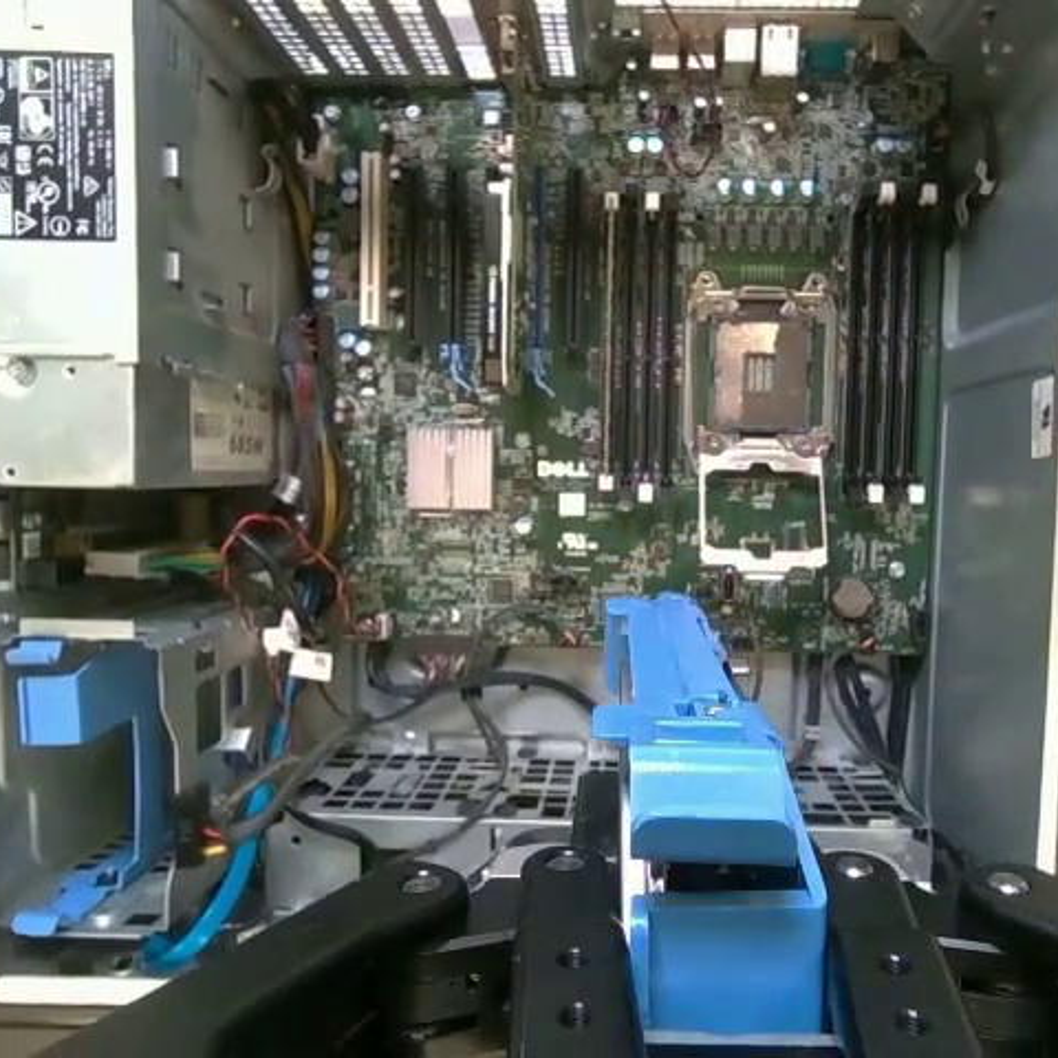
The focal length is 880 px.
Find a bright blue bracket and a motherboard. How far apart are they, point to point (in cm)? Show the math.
Bright blue bracket: at (76, 693), depth ≈ 32.7 cm
Motherboard: at (631, 314), depth ≈ 44.7 cm
Offset across the image ≈ 27.5 cm
Depth offset = 44.7 - 32.7 = 12.0 cm
Straight-line distance = √(offset across the image² + depth offset²) = √(27.5² + 12.0²) = 30.0 cm
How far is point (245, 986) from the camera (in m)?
0.087
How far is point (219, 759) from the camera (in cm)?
37.5
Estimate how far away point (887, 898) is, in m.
0.105
